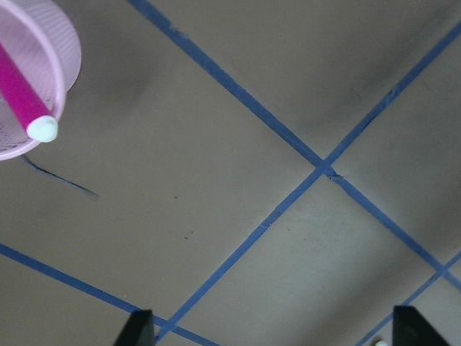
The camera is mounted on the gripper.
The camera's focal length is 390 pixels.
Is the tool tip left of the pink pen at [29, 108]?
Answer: No
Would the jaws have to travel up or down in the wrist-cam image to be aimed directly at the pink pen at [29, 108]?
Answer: Up
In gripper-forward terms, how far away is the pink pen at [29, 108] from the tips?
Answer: 0.053m
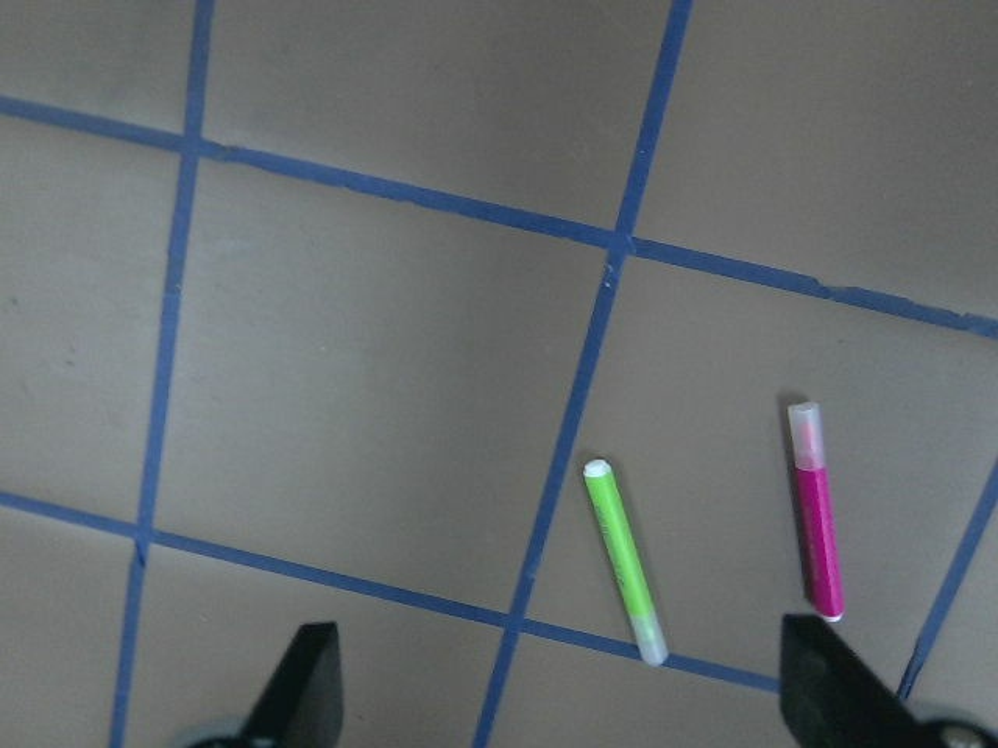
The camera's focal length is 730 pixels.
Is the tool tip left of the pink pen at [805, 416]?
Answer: Yes
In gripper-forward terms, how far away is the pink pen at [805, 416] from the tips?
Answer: 0.238m
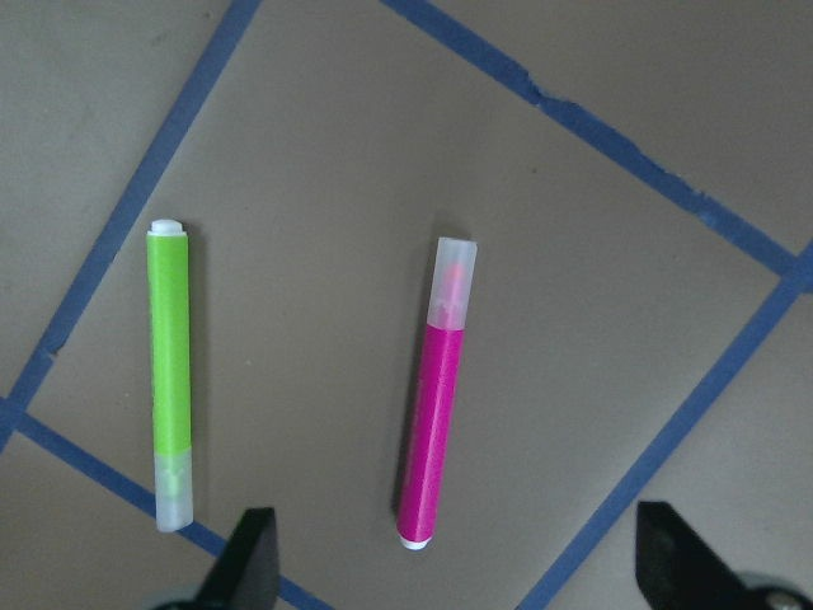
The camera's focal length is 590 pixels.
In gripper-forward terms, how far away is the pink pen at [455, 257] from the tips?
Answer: 0.079m
